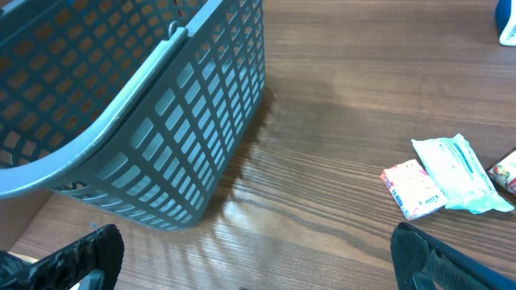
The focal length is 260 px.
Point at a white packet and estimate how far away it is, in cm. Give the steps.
Location: (454, 167)
Edge pixels: (441, 190), (479, 163)
Size in pixels = sqrt((479 - 441)**2 + (190 - 163)**2) = 47 px
Real size ~ 6.6 cm
Distance from the camera = focal length * real size / size in pixels = 260 * 6.6 / 47 = 36.5 cm
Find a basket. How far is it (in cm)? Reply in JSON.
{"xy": [108, 155], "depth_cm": 19.5}
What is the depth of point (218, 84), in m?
0.321
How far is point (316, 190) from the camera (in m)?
0.419
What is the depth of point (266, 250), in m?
0.381
